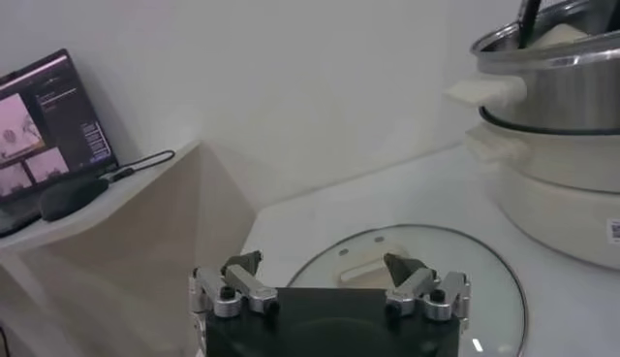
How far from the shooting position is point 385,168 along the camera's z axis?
67.4cm

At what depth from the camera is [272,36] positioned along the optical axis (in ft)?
1.952

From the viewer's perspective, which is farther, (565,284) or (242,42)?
(242,42)

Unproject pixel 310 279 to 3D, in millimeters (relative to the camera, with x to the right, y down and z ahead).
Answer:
(-1, 137, 439)

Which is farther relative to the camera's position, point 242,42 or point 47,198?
point 242,42

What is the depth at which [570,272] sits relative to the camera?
314 millimetres

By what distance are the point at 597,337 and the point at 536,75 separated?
0.219 metres

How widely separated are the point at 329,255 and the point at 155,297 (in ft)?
2.124

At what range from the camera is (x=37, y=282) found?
884 mm

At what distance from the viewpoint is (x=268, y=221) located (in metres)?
0.656

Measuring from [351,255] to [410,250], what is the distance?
0.079 metres

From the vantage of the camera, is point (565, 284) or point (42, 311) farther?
point (42, 311)

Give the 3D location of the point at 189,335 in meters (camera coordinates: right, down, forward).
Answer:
(-0.354, 0.448, 0.916)

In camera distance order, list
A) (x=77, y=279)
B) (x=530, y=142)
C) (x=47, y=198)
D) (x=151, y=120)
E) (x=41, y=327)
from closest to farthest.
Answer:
(x=530, y=142) → (x=47, y=198) → (x=151, y=120) → (x=77, y=279) → (x=41, y=327)

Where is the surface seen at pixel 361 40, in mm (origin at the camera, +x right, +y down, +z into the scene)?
(93, -257, 584)

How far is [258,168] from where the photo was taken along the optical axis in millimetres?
706

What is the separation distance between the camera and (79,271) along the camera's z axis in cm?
85.2

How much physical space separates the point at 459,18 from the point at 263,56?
1.182ft

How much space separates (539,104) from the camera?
0.887 feet

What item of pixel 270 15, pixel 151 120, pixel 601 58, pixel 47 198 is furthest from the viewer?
pixel 151 120

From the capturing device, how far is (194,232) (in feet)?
2.564

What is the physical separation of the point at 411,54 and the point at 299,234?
1.267 ft

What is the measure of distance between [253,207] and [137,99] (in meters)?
0.336
